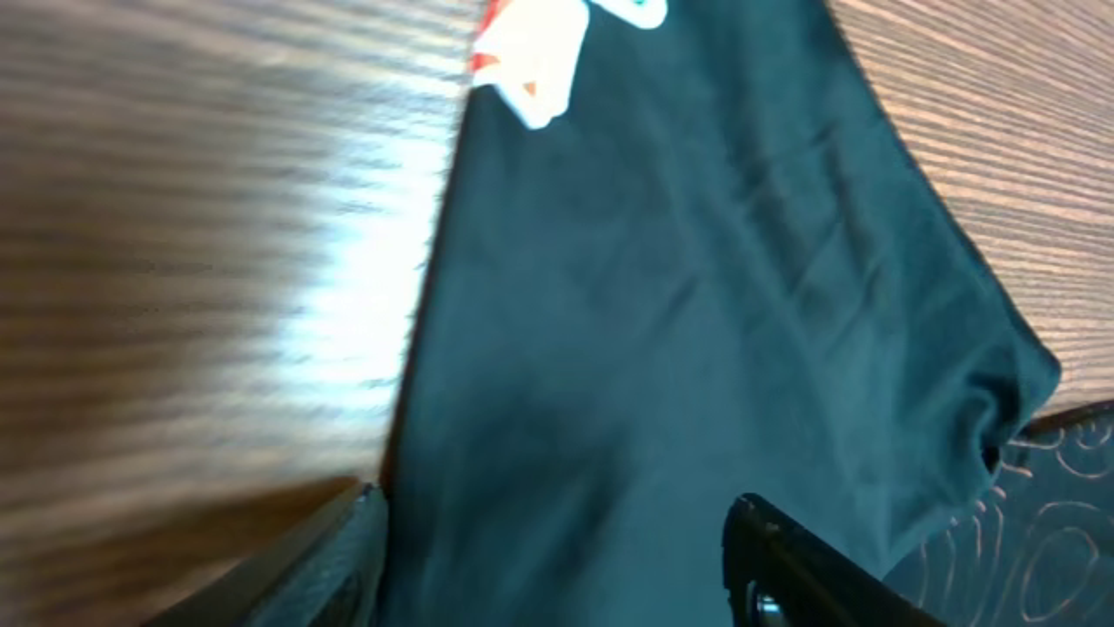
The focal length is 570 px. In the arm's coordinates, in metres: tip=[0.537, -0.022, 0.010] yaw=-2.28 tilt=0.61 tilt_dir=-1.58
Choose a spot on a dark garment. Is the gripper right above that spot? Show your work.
Dark garment: pixel (721, 328)
Where the gripper would land: (515, 483)
Error right in the image ≈ 0.052 m
Error up in the image ≈ 0.028 m
Image right, in the arm's axes = (cos(yaw), sin(yaw)) = (cos(-2.28), sin(-2.28)) = (-0.651, -0.759)
Image up, in the arm's axes = (-sin(yaw), cos(yaw)) = (0.759, -0.651)
Move = error right * image right + error up * image up = 0.052 * (-0.651, -0.759) + 0.028 * (0.759, -0.651) = (-0.013, -0.058) m
Target = tip + move = (0.537, -0.022) + (-0.013, -0.058) = (0.524, -0.080) m
Distance to move = sqrt((-0.013)^2 + (-0.058)^2) = 0.059 m
Lined up (within 0.02 m)? 0.059 >= 0.02, so no
